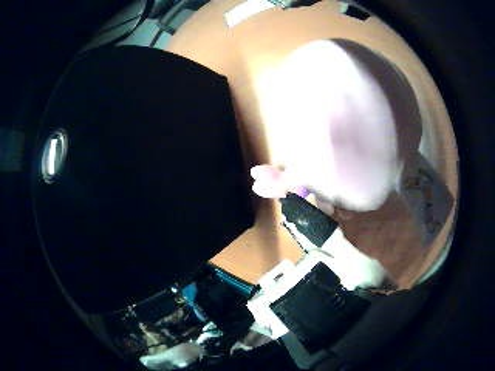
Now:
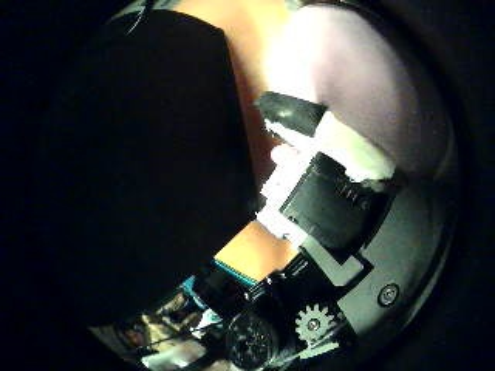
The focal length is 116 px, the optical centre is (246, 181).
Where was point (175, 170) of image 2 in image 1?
[203, 188]
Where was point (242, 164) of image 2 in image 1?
[241, 184]
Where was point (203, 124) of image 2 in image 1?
[218, 160]
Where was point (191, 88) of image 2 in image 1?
[210, 137]
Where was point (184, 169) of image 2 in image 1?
[208, 187]
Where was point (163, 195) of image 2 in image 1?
[196, 201]
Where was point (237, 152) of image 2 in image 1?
[238, 176]
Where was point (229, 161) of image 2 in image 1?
[233, 183]
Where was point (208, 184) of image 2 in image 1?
[220, 197]
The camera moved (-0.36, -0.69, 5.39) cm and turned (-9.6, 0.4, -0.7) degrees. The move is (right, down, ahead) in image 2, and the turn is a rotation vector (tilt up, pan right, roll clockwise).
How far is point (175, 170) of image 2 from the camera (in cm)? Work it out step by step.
Same point in image 1: (203, 188)
Lens distortion: too large to triangulate
Depth by eye: about 6.2 cm
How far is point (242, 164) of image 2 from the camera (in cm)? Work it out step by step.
Same point in image 1: (241, 184)
Lens distortion: small
Corrected for the turn = (241, 184) rotated by (9.6, -0.4, 0.7) degrees = (240, 164)
Parallax in x = 240 - 242 = -2 px, too small to triangulate
Depth by eye: about 11.4 cm
